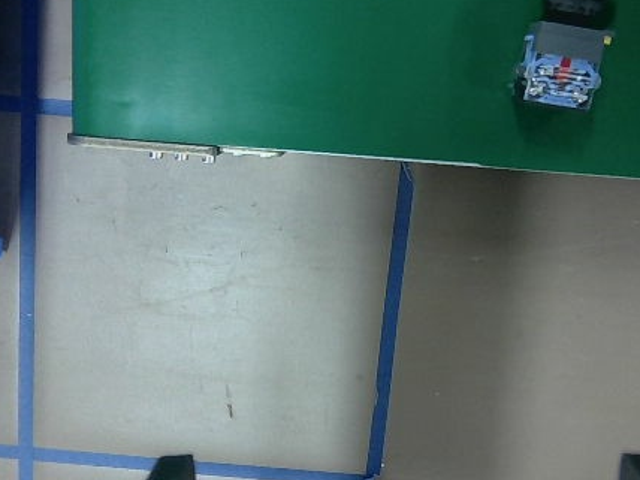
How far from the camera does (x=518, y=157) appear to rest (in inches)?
14.28

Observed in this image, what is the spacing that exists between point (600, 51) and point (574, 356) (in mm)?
219

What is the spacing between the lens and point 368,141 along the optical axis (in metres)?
0.364

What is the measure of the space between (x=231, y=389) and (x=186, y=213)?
12.5cm

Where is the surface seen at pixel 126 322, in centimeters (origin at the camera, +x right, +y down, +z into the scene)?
(-12.8, 5.5, 47.1)

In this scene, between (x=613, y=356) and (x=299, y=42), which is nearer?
(x=299, y=42)

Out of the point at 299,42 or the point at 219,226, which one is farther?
the point at 219,226

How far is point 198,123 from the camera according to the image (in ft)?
1.202

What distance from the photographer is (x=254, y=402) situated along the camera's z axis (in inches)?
18.93

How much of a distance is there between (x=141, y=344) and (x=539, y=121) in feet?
0.963

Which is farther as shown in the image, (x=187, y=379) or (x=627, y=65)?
(x=187, y=379)

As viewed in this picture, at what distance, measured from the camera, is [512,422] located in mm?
476

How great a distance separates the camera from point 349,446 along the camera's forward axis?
48.5 centimetres

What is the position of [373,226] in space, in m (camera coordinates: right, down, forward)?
(0.035, -0.009, 0.449)

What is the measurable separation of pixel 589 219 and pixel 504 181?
6.2 centimetres

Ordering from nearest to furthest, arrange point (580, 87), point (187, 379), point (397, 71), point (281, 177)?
point (580, 87) < point (397, 71) < point (281, 177) < point (187, 379)

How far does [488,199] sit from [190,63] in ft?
0.670

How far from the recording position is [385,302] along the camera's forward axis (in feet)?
1.512

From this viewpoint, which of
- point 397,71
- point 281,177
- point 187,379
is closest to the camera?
point 397,71

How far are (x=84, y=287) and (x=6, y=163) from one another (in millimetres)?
92

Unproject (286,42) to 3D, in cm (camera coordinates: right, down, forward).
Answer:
(-1.7, -10.2, 35.7)

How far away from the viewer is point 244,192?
448 mm

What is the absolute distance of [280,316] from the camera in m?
0.466
